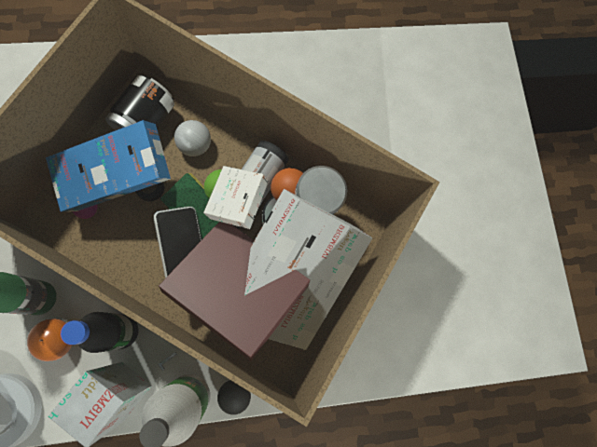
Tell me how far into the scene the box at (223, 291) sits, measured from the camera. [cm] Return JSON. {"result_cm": 69.9}
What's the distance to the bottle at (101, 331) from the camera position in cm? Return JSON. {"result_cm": 67.1}
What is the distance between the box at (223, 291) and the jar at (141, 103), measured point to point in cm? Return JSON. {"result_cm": 38.2}
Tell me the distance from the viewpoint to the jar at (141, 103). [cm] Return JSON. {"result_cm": 84.1}
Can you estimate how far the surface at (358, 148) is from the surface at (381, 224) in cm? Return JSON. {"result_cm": 22.1}
